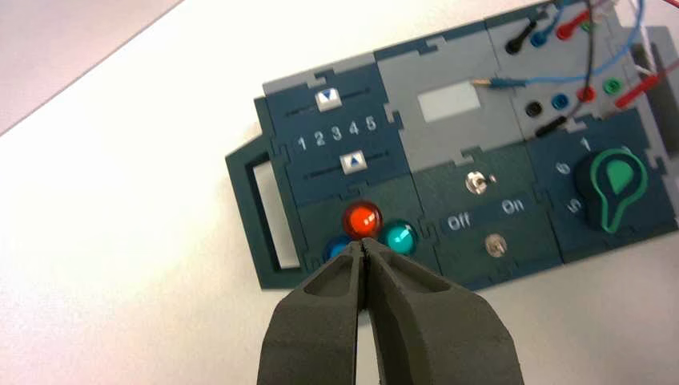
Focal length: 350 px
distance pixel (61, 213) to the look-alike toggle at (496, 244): 452 mm
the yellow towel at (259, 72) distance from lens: not visible
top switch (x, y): (478, 184)
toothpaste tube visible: nope
